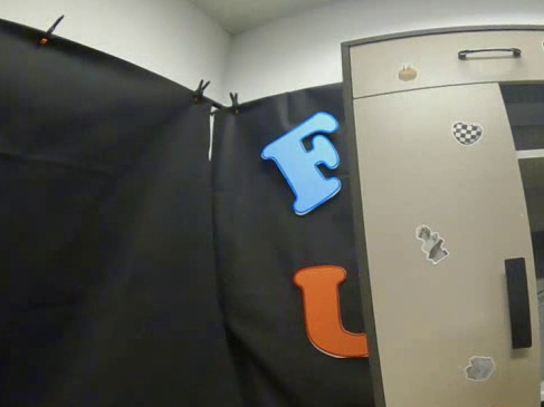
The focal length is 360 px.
Prompt: In this picture, how far from the camera is the shoe cabinet at pixel <459, 64>, in cm? Tell me briefly.
Response: About 51.6 centimeters from the camera.

Prompt: I want to know how far point <242, 84> is from the camera. (in cm) Tell me briefly.
Response: Close to 175.1 centimeters.

Prompt: Looking at this photo, is point <331, 354> or point <518, 47> farther from where the picture was taken? Answer in a sentence.
Response: Point <331, 354> is deeper.

Prompt: please estimate depth for point <296, 259>
(in cm) Tell me briefly.
Response: 105.2 centimeters.

Prompt: What's the distance to point <416, 377> from the camera position, in cm? Tell me briefly.
Response: About 42.6 centimeters.

Prompt: Point <449, 73>: less than 80 centimeters from camera?
Response: yes

Prompt: What's the camera depth reading for point <400, 142>, in cm? Tell me briefly.
Response: About 52.1 centimeters from the camera.

